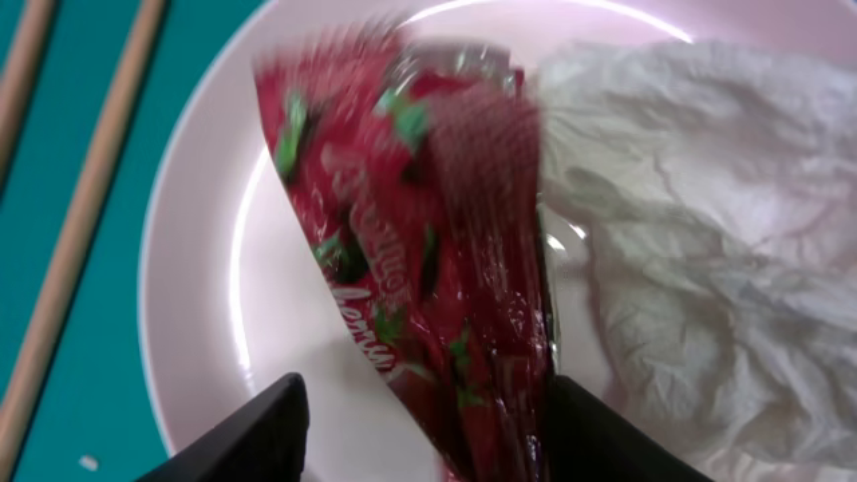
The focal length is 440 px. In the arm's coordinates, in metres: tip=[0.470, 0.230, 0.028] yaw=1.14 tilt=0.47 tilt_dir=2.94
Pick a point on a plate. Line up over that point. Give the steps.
Plate: pixel (243, 326)
Where the gripper would land: (425, 394)
Error right in the image: about -0.053 m
Error up in the image: about 0.011 m
Image right, in the arm's axes = (cos(yaw), sin(yaw)) = (cos(1.14), sin(1.14)) = (0.418, 0.909)
Image up, in the arm's axes = (-sin(yaw), cos(yaw)) = (-0.909, 0.418)
Move = error right * image right + error up * image up = -0.053 * (0.418, 0.909) + 0.011 * (-0.909, 0.418) = (-0.032, -0.044) m
Target = tip + move = (0.470, 0.230) + (-0.032, -0.044) = (0.438, 0.186) m
Distance to move = sqrt((-0.032)^2 + (-0.044)^2) = 0.054 m
Lined up already (within 0.02 m)? 0.054 >= 0.02, so no
